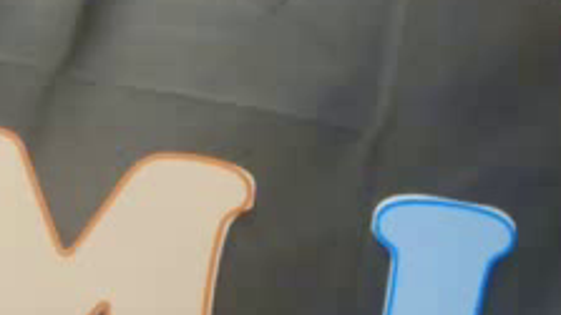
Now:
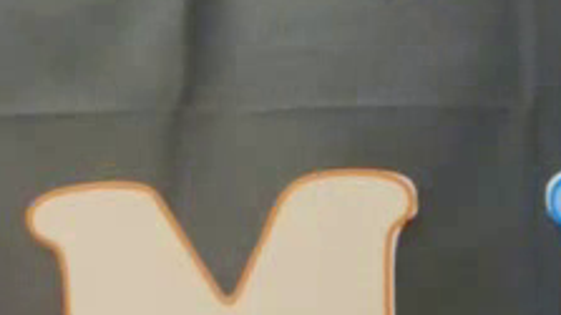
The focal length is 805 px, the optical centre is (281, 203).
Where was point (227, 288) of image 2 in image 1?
[67, 242]
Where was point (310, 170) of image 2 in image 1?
[165, 149]
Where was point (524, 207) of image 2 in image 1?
[352, 222]
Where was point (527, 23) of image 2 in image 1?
[394, 56]
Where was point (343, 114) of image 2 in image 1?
[206, 105]
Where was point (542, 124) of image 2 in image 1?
[385, 150]
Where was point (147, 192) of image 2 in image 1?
[13, 141]
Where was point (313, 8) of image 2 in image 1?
[203, 5]
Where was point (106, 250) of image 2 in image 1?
out of view
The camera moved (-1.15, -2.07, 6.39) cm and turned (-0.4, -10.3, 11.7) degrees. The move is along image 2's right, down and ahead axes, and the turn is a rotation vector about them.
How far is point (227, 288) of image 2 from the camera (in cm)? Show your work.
In image 1: (67, 242)
Lens distortion: too large to triangulate
Depth ≈ 74.3 cm
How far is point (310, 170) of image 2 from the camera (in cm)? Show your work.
In image 1: (165, 149)
Lens distortion: too large to triangulate
Depth ≈ 75.3 cm
